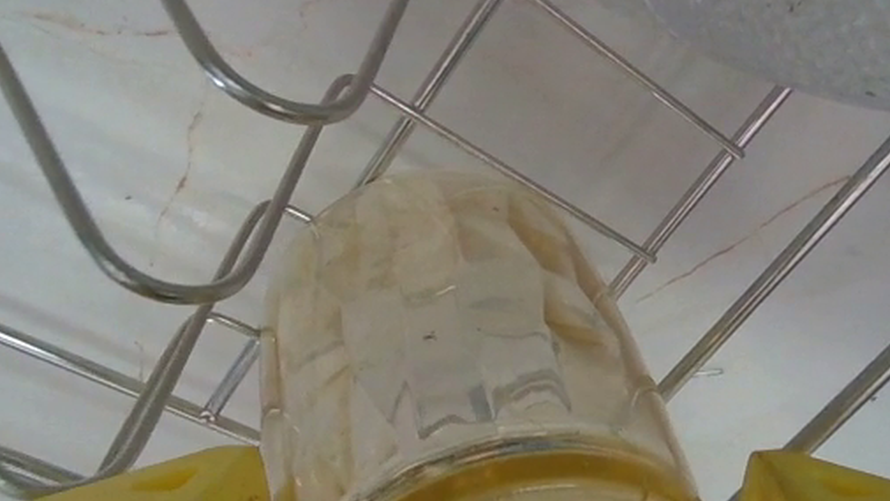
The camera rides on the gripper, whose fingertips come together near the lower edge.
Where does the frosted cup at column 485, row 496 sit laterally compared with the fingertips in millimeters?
left 2

